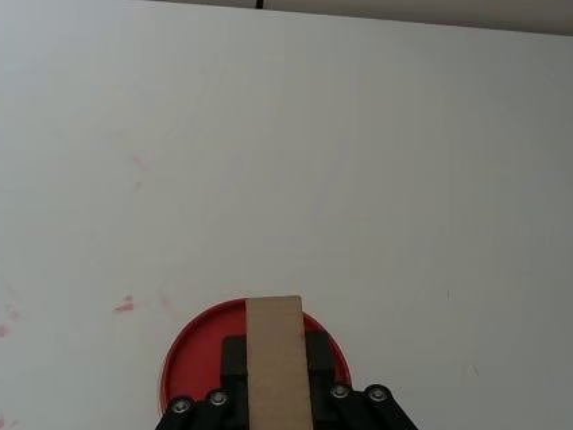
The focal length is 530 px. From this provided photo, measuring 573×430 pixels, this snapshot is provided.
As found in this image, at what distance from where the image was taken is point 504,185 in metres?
0.290

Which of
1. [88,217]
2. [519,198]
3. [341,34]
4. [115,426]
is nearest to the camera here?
[115,426]

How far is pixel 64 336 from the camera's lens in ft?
0.652

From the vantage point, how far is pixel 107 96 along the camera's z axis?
277 millimetres

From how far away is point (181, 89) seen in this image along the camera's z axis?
0.955ft

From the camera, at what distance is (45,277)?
21.1 cm

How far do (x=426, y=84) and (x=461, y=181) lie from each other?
0.261 ft

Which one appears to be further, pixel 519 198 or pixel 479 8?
pixel 479 8

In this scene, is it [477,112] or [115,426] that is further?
[477,112]

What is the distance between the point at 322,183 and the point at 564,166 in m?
0.147

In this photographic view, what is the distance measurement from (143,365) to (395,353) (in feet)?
0.336

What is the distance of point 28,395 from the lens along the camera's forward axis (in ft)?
0.604

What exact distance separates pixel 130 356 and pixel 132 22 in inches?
8.36

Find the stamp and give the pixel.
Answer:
(275,337)

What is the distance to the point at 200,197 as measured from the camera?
0.250 meters

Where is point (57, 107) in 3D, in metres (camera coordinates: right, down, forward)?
(-0.117, -0.055, 0.264)

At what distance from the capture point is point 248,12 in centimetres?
34.9

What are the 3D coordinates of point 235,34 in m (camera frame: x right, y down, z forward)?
(-0.032, -0.114, 0.331)
